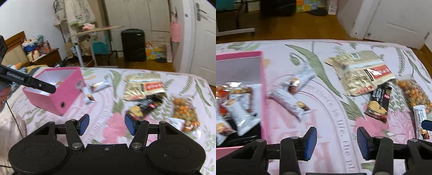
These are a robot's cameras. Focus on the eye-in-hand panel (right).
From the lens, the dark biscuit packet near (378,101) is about 0.401 metres away.
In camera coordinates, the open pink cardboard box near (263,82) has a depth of 0.261 metres.
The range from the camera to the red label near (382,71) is 0.434 metres.
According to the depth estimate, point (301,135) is 0.322 metres from the camera.
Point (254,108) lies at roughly 0.335 metres from the camera.
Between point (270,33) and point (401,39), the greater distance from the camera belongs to point (401,39).
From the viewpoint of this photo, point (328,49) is 0.532 metres away.
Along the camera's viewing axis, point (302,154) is 0.100 metres out.
